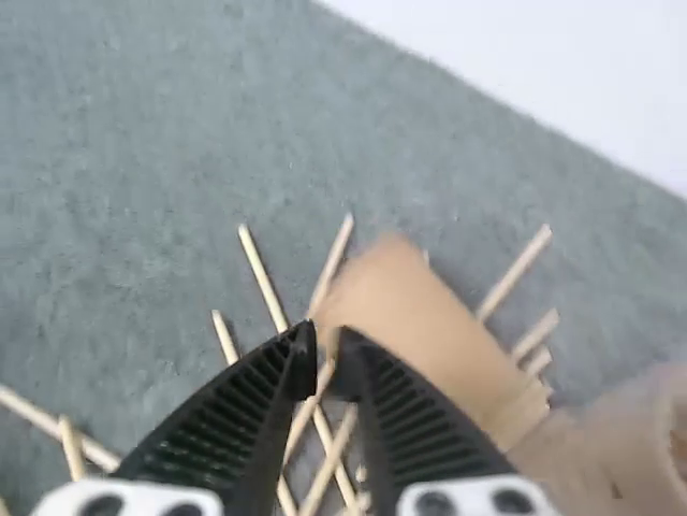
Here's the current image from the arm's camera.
### What's the range from the camera to point (557, 125)? I need it in cm.
The z-distance from the camera to point (557, 125) is 37.0 cm.

### Identify the one closer to the camera: point (331, 29) or point (589, 312).
Between point (331, 29) and point (589, 312), the one that comes first in depth is point (589, 312).

### Say the depth of point (164, 177). I need it in cm.
Point (164, 177) sits 33.3 cm from the camera.

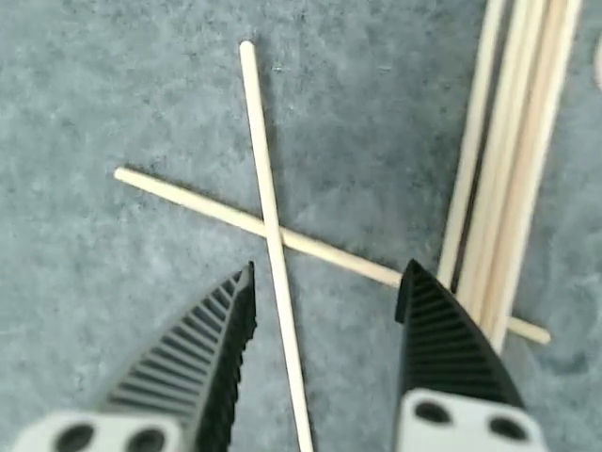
### What's the range from the camera to point (558, 156)? I need it in cm.
The z-distance from the camera to point (558, 156) is 17.4 cm.

### Say the depth of point (269, 202). I need it in cm.
Point (269, 202) sits 17.5 cm from the camera.

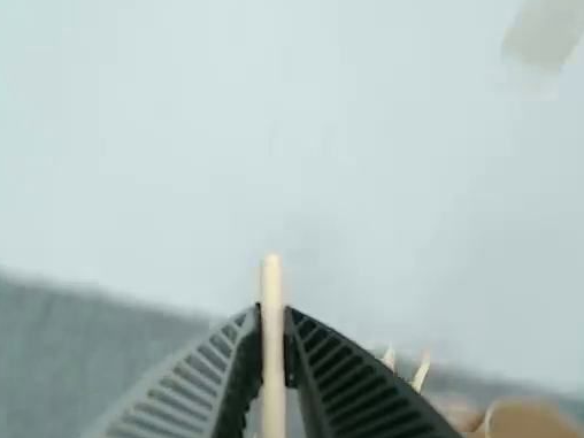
### What's the range from the camera to point (316, 56)? I need it in cm.
The z-distance from the camera to point (316, 56) is 43.1 cm.

### Say the depth of point (101, 324). I need it in cm.
Point (101, 324) sits 46.4 cm from the camera.

